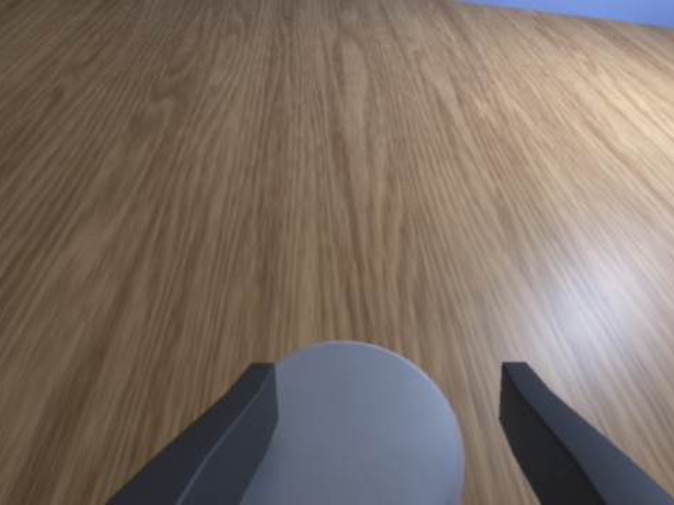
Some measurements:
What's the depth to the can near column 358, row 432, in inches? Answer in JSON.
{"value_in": 6.4}
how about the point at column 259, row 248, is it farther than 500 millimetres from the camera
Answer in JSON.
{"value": false}
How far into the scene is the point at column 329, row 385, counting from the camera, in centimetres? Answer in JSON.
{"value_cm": 17.5}
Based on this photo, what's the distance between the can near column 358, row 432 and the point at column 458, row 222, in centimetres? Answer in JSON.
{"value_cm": 18.7}
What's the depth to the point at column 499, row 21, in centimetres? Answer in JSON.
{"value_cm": 67.8}
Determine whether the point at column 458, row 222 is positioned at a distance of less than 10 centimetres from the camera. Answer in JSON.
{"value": false}
